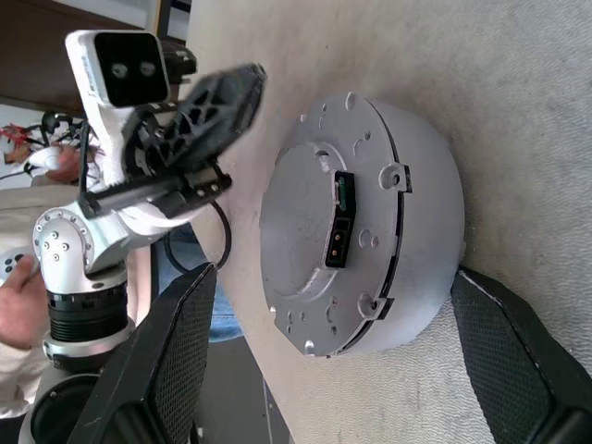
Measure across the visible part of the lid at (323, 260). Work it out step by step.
Physical size ≈ 8.5 cm
Endpoints: (310, 353), (348, 94)
Size in pixels = √((348 − 310)² + (353 − 94)²) = 262 px
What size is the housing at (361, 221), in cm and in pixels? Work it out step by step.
Physical size ≈ 7.7 cm
Endpoints: (361, 97), (361, 351)
Size in pixels = 351 − 97 = 254 px
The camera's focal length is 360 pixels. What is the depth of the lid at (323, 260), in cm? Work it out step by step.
Depth = focal length × physical size / size in pixels = 360 × 8.5 / 262 = 11.7 cm
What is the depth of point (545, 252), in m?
0.094
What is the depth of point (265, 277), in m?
0.160
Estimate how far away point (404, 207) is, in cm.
9.4
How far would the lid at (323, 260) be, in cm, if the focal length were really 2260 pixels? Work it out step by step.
Depth = focal length × physical size / size in pixels = 2260 × 8.5 / 262 = 73.3 cm
